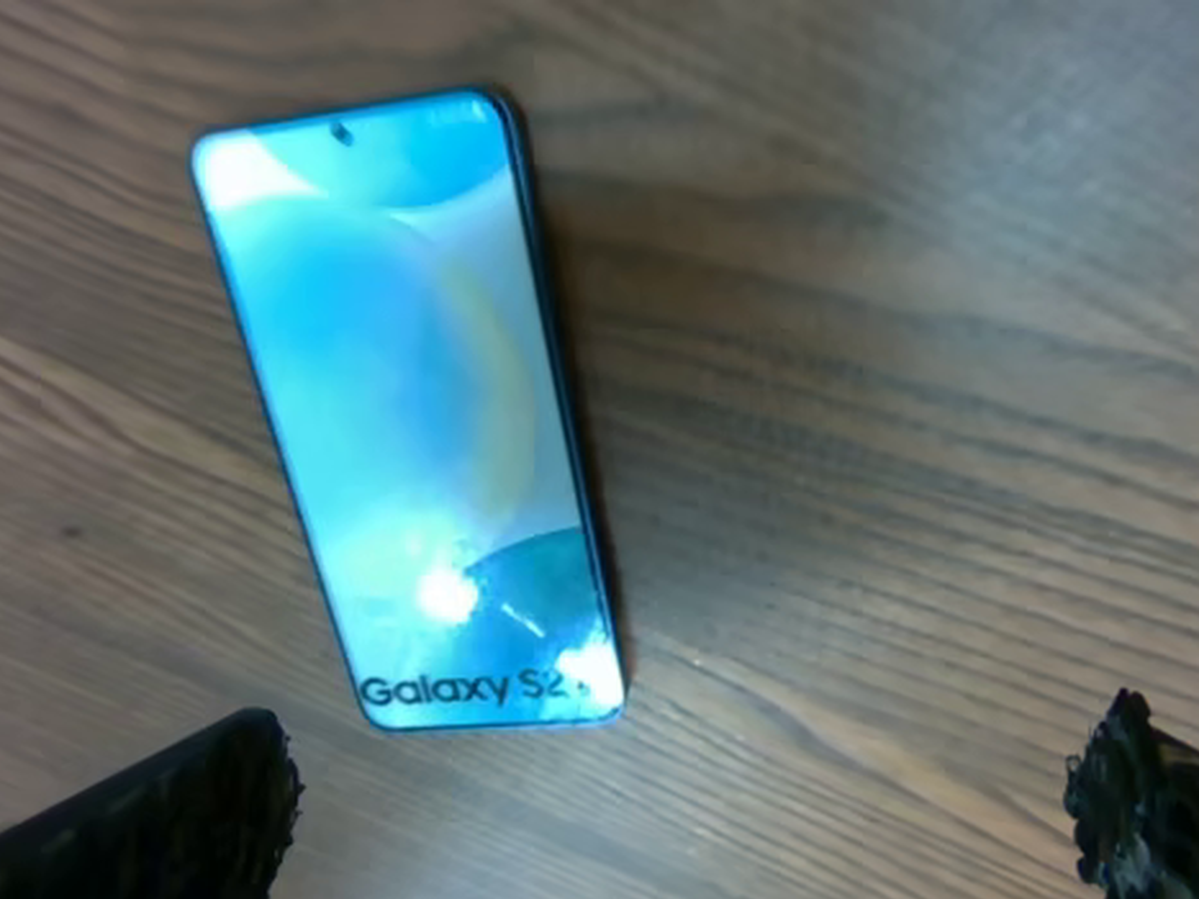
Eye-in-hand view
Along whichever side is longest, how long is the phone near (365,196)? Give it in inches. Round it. 6 in.
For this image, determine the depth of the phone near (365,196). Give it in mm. 180 mm.
